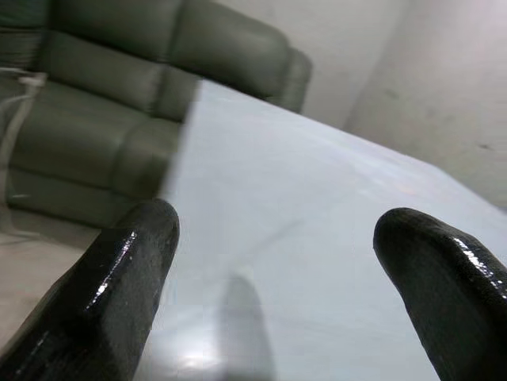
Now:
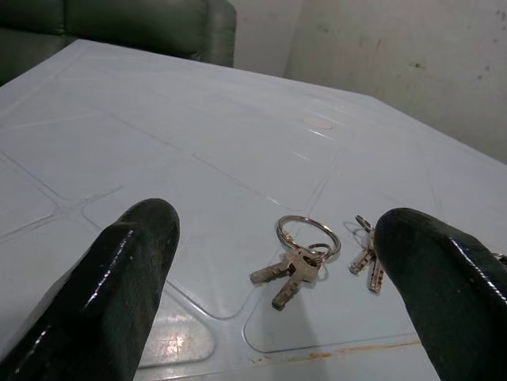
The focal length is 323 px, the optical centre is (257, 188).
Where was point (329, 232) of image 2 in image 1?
hidden
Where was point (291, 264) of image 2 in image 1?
hidden
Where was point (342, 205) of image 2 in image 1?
hidden
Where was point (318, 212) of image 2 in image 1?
hidden
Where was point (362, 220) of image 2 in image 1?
hidden
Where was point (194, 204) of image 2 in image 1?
[358, 247]
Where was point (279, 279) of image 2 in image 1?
hidden
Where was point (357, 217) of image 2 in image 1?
hidden
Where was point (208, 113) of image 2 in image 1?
[325, 168]
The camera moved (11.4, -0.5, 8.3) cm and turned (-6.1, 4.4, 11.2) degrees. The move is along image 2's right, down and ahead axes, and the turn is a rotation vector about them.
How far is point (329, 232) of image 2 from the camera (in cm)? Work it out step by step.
Same point in image 1: hidden, so can't triangulate
Depth: about 22.1 cm
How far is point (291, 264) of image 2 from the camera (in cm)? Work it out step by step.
Same point in image 1: hidden, so can't triangulate
Depth: about 17.5 cm
